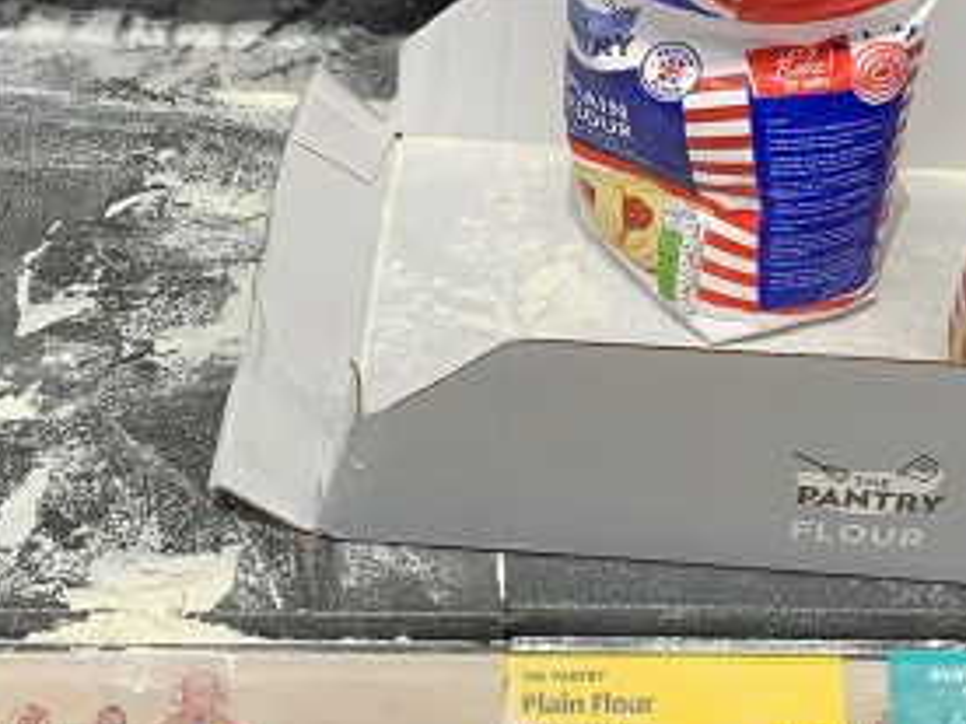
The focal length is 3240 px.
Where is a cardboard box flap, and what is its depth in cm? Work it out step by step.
Pixel: (306, 309)
Edges: (271, 512), (344, 89)
Apparent size = sqrt((344 - 271)^2 + (512 - 89)^2) = 429 px
Actual size ≈ 11.8 cm
Distance = focal length * actual size / apparent size = 3240 * 11.8 / 429 = 89.1 cm
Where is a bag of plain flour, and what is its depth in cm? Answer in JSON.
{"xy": [740, 22], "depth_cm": 84.1}
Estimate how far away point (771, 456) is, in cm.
81.0
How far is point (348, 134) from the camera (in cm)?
96.0
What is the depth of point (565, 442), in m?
0.81
